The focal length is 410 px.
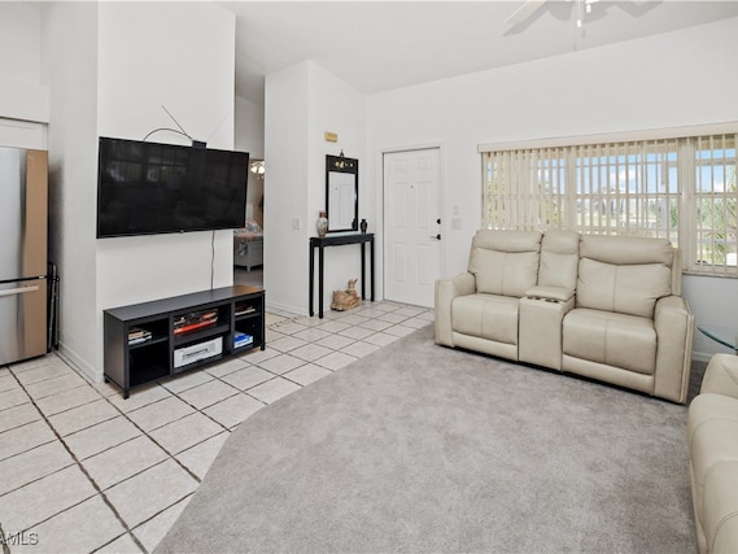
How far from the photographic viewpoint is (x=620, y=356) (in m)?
2.75

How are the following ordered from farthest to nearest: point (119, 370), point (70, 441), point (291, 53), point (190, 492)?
point (291, 53) > point (119, 370) > point (70, 441) > point (190, 492)

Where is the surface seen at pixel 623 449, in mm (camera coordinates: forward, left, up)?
(2115, -1300, -883)

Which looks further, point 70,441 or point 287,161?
point 287,161

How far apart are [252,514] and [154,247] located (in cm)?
219

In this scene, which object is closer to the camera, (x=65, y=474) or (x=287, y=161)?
(x=65, y=474)

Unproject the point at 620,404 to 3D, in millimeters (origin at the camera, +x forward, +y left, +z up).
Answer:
(2641, -1607, -812)

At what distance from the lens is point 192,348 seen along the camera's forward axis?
2931mm

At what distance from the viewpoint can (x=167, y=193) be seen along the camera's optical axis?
294cm

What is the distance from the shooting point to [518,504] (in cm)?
171

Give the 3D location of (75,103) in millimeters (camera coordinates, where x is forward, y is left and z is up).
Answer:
(2974, 2153, 1276)

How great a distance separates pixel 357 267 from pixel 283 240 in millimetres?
1078

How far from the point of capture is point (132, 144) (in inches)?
106

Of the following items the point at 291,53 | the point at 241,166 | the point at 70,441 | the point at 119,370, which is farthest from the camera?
the point at 291,53

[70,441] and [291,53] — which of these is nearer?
[70,441]

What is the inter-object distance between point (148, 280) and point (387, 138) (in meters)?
3.45

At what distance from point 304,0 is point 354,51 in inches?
39.1

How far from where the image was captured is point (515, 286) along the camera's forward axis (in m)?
3.72

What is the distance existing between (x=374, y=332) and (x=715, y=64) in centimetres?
368

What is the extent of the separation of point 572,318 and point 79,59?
4.00 metres

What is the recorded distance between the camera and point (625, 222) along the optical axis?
3.80 m

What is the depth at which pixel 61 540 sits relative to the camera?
1.47 meters

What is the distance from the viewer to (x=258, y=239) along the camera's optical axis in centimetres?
749
